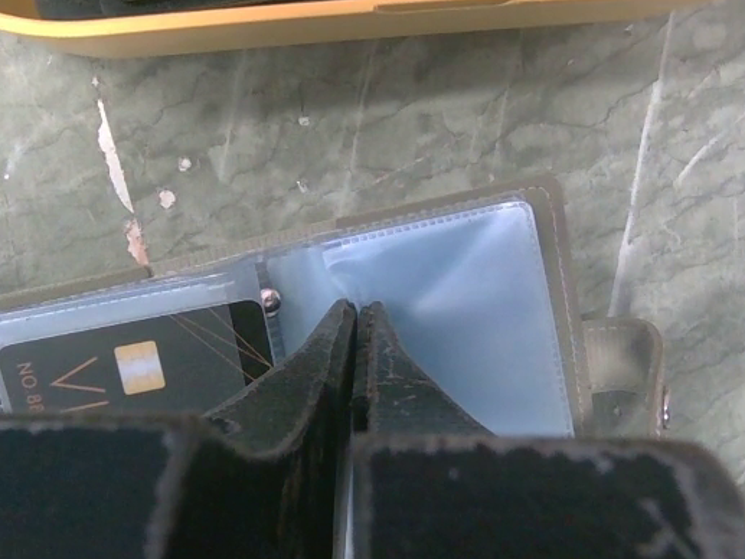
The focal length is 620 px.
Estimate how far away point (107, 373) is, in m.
0.141
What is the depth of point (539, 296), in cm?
15.8
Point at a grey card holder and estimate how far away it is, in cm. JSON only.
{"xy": [460, 260], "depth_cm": 15.1}
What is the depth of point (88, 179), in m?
0.138
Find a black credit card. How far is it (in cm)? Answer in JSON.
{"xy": [167, 363], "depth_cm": 14.3}
